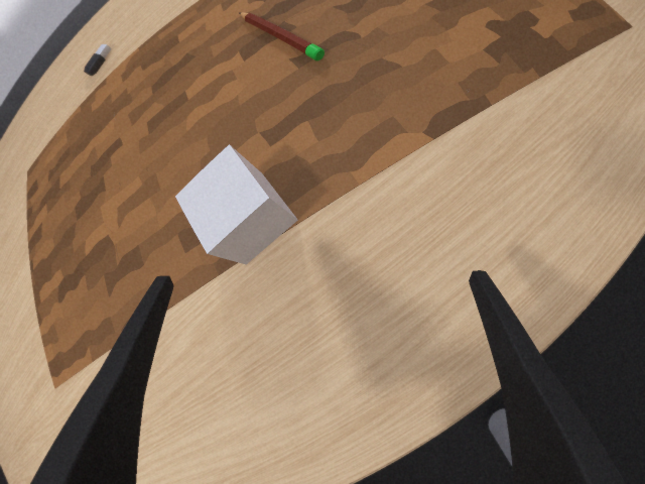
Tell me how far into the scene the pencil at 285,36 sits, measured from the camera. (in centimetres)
21.1
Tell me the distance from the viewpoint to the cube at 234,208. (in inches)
6.1
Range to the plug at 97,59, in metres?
0.292
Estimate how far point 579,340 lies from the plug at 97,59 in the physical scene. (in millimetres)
1294
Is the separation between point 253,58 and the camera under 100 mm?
Nope.
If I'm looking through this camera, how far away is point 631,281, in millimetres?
742
